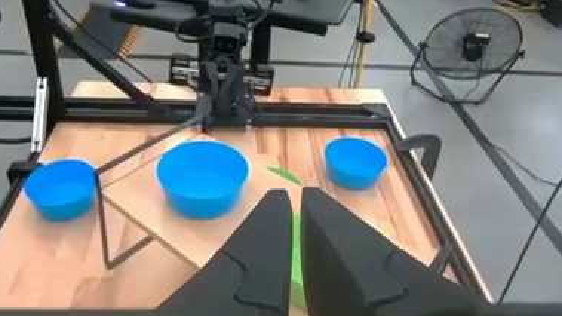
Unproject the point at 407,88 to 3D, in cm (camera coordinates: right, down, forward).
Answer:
(82.1, -45.9, 317.9)

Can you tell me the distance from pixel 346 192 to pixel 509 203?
167.2 centimetres

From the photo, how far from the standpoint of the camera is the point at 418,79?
10.784ft

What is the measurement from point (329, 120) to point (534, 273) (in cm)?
135.3

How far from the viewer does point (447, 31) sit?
9.668 ft

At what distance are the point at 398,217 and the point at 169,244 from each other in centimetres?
44.7

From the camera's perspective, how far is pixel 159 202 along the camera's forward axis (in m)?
0.632

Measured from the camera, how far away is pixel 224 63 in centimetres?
82.1

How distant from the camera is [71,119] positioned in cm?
101.2

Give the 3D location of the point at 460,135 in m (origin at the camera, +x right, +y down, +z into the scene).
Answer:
(0.999, -0.128, 2.747)

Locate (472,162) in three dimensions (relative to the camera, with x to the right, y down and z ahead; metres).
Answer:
(0.980, 0.019, 2.539)

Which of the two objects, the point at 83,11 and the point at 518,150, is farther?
the point at 83,11

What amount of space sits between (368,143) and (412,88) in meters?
2.371

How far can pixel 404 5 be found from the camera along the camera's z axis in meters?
4.531

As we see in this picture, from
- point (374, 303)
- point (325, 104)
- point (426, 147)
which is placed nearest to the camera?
point (374, 303)

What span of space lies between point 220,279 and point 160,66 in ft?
10.391

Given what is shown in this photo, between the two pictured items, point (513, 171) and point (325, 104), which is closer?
point (325, 104)

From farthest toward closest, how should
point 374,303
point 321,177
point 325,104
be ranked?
point 325,104 > point 321,177 > point 374,303

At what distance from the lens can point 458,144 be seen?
2675mm

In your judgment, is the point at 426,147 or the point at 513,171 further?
the point at 513,171

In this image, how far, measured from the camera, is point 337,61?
11.166 ft

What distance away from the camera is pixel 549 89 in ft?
10.850

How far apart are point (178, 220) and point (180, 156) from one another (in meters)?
0.094
